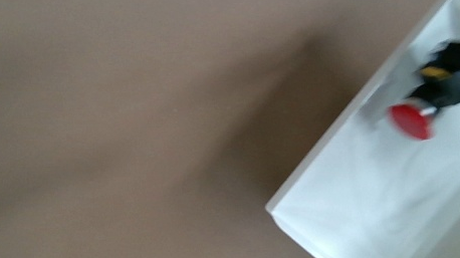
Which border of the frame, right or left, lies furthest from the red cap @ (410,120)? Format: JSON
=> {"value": "left"}
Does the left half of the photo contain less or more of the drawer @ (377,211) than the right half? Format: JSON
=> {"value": "less"}
